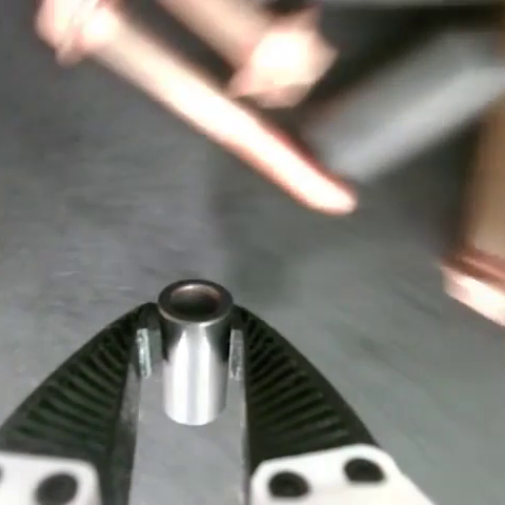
### open gripper how much for the sleeve? Answer in centimeters.
2.2

